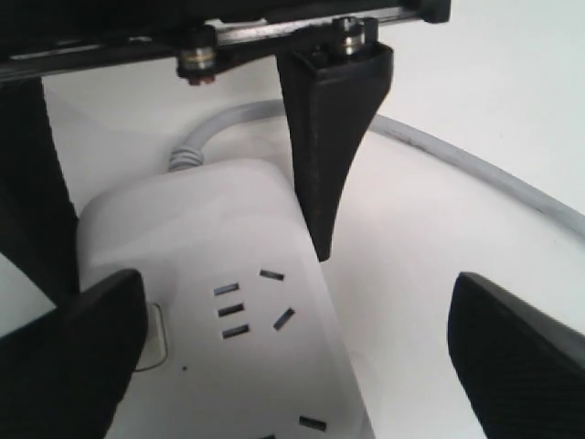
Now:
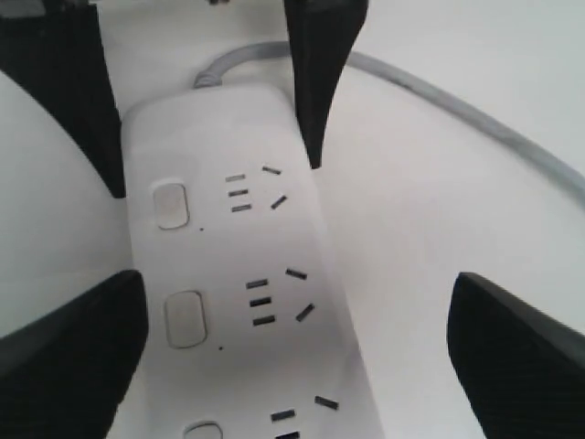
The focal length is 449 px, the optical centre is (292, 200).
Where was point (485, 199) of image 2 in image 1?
[529, 283]
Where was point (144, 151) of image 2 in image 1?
[108, 260]
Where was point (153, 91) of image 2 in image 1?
[120, 168]
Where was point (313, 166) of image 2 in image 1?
[321, 259]
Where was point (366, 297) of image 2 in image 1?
[399, 426]
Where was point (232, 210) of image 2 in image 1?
[225, 335]
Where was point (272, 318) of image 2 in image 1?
out of view
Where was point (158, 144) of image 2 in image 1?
[126, 250]
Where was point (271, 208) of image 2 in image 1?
[276, 328]
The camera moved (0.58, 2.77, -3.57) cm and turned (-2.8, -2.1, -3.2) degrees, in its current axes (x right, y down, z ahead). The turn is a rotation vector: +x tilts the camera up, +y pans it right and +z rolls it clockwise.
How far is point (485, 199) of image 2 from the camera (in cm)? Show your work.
In image 1: (529, 283)
Lens distortion: small
Without the rotation = (529, 283) rotated by (2.8, 2.1, 3.2) degrees = (544, 276)
Shift in y = 276 - 199 = 77 px
Pixels from centre = 276 - 200 = 76 px
Depth = (focal length × move down - pixels from centre × move ahead) / shift = (449 × 2.77 - 76 × (-3.57)) / 77 = (1243.73 - (-271.32)) / 77 = 1515.05 / 77 = 19.7 cm
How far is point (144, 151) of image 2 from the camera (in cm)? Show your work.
In image 1: (108, 260)
Lens distortion: small
Without the rotation = (108, 260) rotated by (2.8, 2.1, 3.2) degrees = (125, 227)
Shift in y = 227 - 151 = 76 px
Pixels from centre = 227 - 200 = 27 px
Depth = (focal length × move down - pixels from centre × move ahead) / shift = (449 × 2.77 - 27 × (-3.57)) / 76 = (1243.73 - (-96.39)) / 76 = 1340.12 / 76 = 17.6 cm
